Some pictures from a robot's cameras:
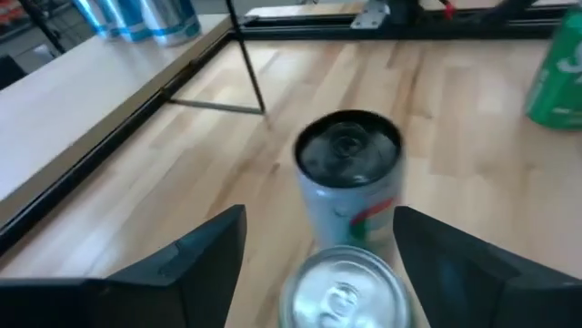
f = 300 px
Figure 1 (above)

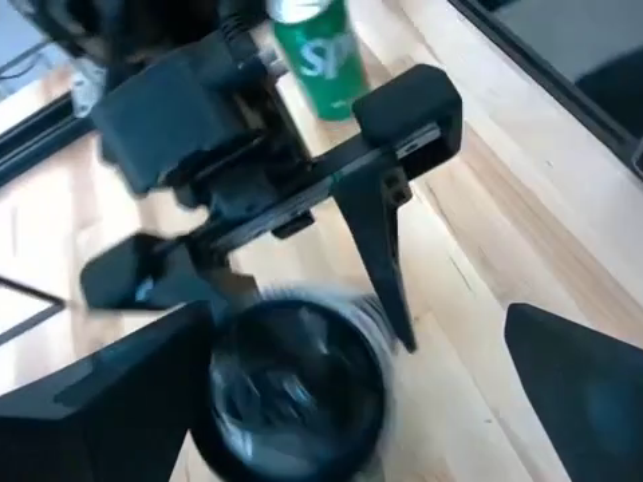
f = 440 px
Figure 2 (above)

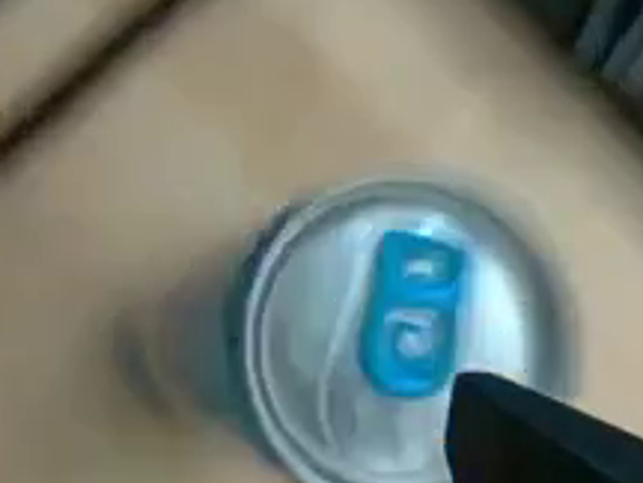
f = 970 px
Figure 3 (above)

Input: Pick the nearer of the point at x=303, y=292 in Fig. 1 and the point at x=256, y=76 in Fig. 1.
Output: The point at x=303, y=292 in Fig. 1
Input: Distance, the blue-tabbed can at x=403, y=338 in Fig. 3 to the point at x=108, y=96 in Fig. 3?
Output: 15.5 centimeters
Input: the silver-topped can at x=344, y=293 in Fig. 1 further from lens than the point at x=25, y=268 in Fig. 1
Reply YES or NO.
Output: NO
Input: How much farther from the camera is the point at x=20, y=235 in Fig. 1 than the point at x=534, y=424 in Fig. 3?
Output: 27.1 centimeters
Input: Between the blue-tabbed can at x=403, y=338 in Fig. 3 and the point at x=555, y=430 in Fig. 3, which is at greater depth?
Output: The blue-tabbed can at x=403, y=338 in Fig. 3
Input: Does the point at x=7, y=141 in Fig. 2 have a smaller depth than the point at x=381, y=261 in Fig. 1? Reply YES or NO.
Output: NO
